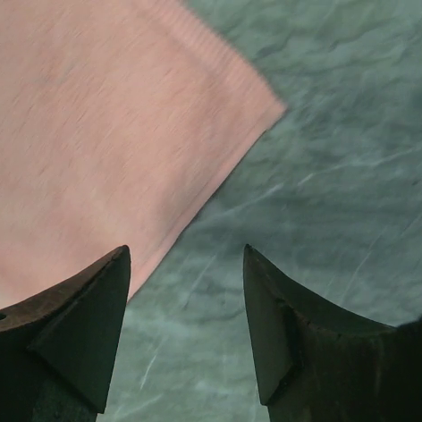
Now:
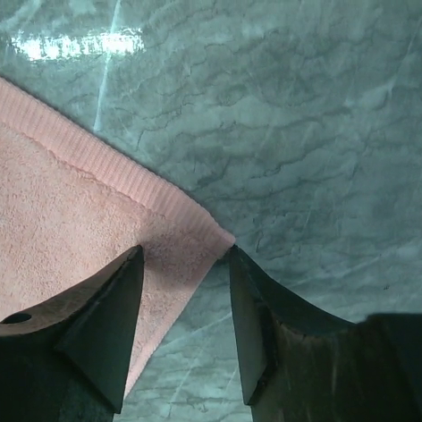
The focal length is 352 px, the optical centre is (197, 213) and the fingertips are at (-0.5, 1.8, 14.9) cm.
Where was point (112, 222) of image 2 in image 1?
[175, 76]
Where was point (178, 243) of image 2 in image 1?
[231, 110]
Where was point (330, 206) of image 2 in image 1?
[375, 89]
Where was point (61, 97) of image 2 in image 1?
out of view
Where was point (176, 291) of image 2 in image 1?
[218, 164]
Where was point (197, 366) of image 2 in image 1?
[224, 250]
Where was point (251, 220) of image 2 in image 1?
[301, 96]
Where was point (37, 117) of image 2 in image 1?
out of view
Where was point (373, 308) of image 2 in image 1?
[400, 204]
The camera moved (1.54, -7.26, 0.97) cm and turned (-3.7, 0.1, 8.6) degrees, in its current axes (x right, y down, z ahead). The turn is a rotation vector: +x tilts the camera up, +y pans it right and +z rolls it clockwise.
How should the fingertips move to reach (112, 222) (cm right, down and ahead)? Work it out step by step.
In image 1: (175, 76)
Lens distortion: small
With the camera's turn undone = (175, 76) rotated by (3.7, -0.1, -8.6) degrees = (151, 54)
Disparity in y = 54 − 222 = -168 px
Pixels from centre = 54 − 213 = -159 px
Depth = (focal length × move down − pixels from centre × move ahead) ÷ disparity = (352 × (-7.26) − (-159) × 0.97) ÷ (-168) = (-2555.52 − (-154.23)) ÷ (-168) = -2401.29 ÷ (-168) = 14.3 cm
Right of the camera = (x − centre x) × depth ÷ focal length = (112 − 197) × 14.3 ÷ 352 = -3.5 cm
Down from the camera = (y − centre y) × depth ÷ focal length = (222 − 213) × 14.3 ÷ 352 = 0.4 cm
Offset = (right, down, depth) − fingertips = (-3.5, 0.4, 14.3) − (-0.5, 1.8, 14.9) = (-3.0, -1.4, -0.6) cm
Is that point where the fingertips would close? maybe
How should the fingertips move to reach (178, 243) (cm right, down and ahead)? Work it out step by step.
In image 1: (231, 110)
Lens distortion: small
With the camera's turn undone = (231, 110) rotated by (3.7, -0.1, -8.6) degrees = (213, 81)
Disparity in y = 81 − 243 = -162 px
Pixels from centre = 81 − 213 = -132 px
Depth = (focal length × move down − pixels from centre × move ahead) ÷ disparity = (352 × (-7.26) − (-132) × 0.97) ÷ (-162) = (-2555.52 − (-128.04)) ÷ (-162) = -2427.48 ÷ (-162) = 15.0 cm
Right of the camera = (x − centre x) × depth ÷ focal length = (178 − 197) × 15.0 ÷ 352 = -0.8 cm
Down from the camera = (y − centre y) × depth ÷ focal length = (243 − 213) × 15.0 ÷ 352 = 1.3 cm
Offset = (right, down, depth) − fingertips = (-0.8, 1.3, 15.0) − (-0.5, 1.8, 14.9) = (-0.3, -0.5, 0.1) cm
Is that point where the fingertips would close? yes
